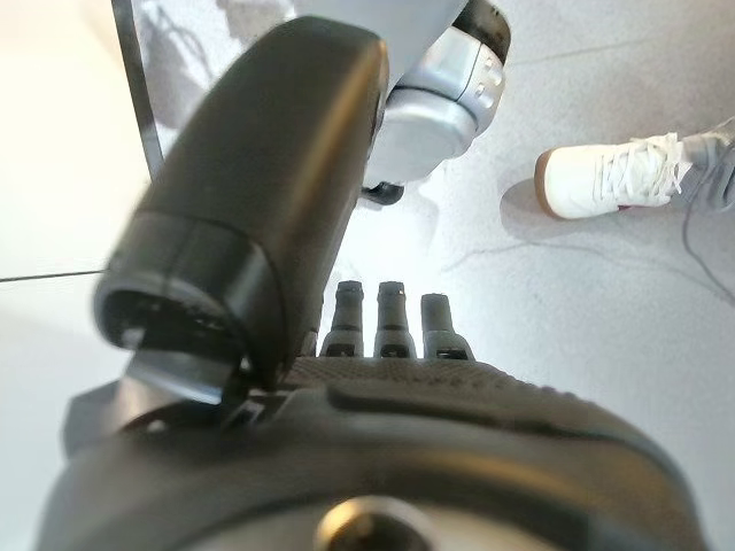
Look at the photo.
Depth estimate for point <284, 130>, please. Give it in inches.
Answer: 2.4 inches or so.
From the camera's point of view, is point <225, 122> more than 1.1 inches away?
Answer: yes
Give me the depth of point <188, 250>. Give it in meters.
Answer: It's roughly 0.052 meters from the lens.
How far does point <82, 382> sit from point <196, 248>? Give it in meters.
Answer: They're about 0.427 meters apart.
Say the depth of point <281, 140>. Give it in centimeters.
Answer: The camera is 6.0 centimeters from point <281, 140>.
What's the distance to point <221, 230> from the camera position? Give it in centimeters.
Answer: Close to 5.3 centimeters.
